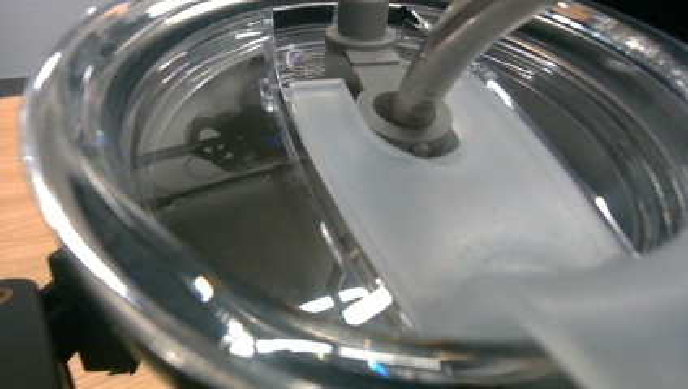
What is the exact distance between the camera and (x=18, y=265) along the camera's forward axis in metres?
0.229

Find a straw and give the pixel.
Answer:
(455,55)

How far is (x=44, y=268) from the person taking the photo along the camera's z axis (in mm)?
229

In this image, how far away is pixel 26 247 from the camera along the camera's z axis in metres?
0.239

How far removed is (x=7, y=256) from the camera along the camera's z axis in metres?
0.232
